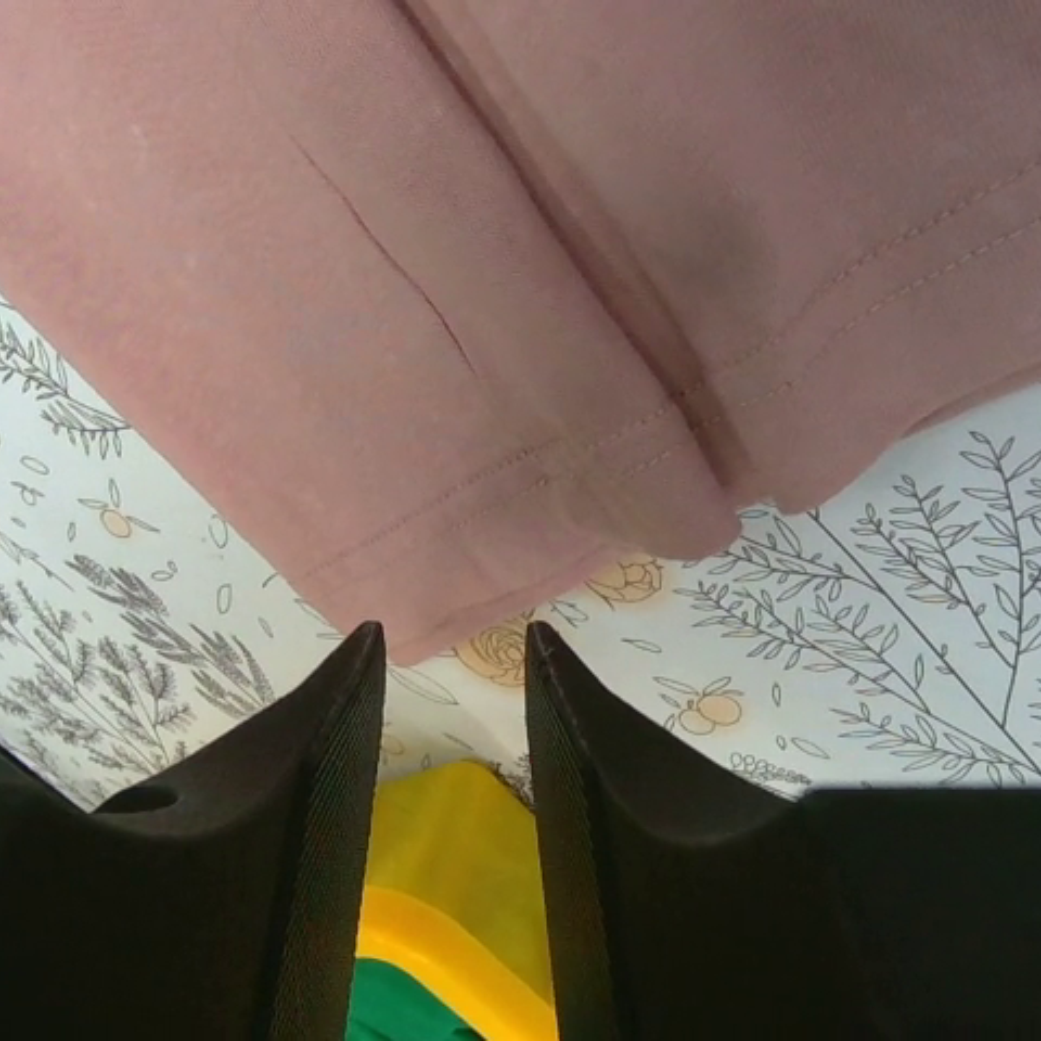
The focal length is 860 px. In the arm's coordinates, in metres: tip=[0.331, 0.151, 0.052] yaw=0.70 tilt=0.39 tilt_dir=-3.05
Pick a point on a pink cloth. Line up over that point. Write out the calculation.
Pink cloth: pixel (482, 293)
Spot straight below the gripper: (509, 526)
Gap right in the picture ≈ -0.008 m
Gap up in the picture ≈ 0.047 m
Picture right, in the arm's axes = (cos(yaw), sin(yaw)) = (cos(0.70), sin(0.70)) = (0.765, 0.644)
Picture up, in the arm's axes = (-sin(yaw), cos(yaw)) = (-0.644, 0.765)
Move = gap right × picture right + gap up × picture up = -0.008 × (0.765, 0.644) + 0.047 × (-0.644, 0.765) = (-0.036, 0.031) m
Target = tip + move = (0.331, 0.151) + (-0.036, 0.031) = (0.295, 0.182) m
Distance to move = √((-0.036)² + 0.031²) = 0.048 m
Lined up before moving (within 0.02 m)? 0.048 ≥ 0.02, so no
